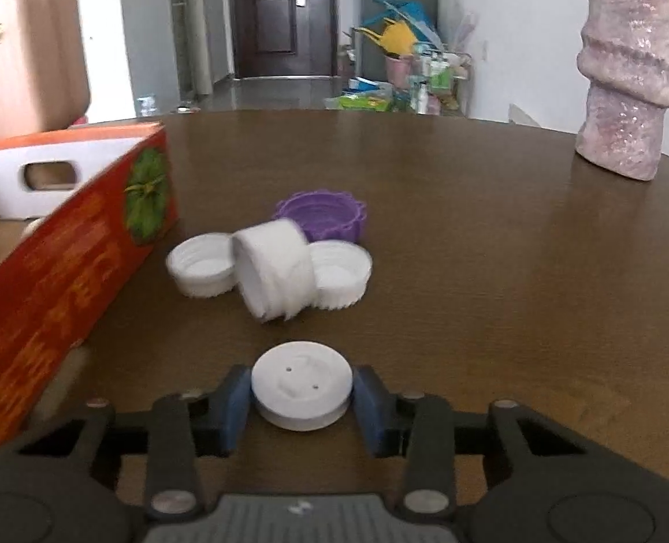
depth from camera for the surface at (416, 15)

The camera is 2.1m from the surface at (416, 15).

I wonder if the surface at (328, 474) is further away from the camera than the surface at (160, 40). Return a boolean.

false

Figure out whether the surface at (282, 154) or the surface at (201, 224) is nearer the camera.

Closer: the surface at (201, 224)

